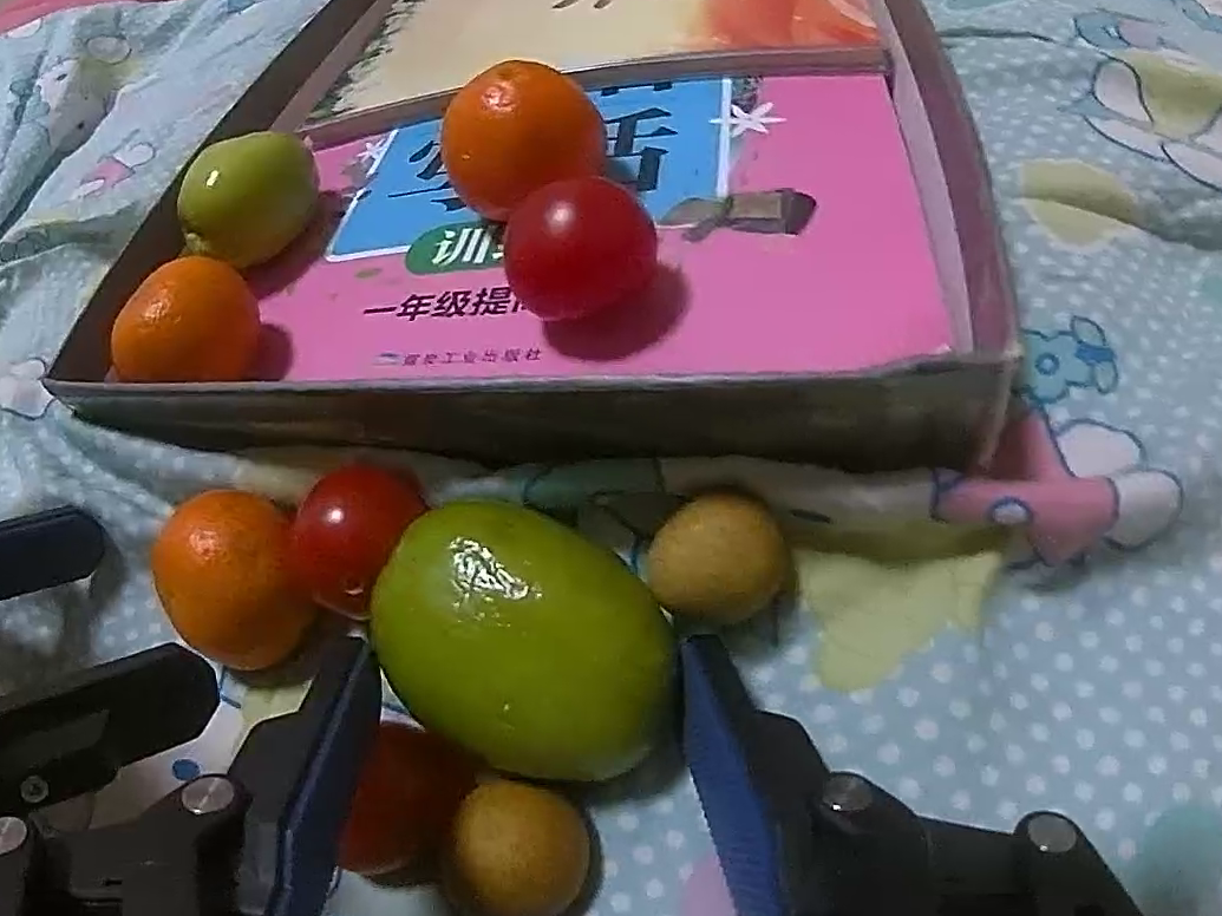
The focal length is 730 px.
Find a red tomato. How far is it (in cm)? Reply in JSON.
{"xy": [581, 239], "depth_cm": 13.2}
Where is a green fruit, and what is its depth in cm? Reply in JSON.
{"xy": [522, 643], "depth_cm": 10.3}
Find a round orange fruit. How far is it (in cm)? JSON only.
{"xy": [522, 128], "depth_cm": 15.3}
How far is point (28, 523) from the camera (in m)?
0.144
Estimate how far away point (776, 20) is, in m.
0.187
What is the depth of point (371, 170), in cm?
21.9
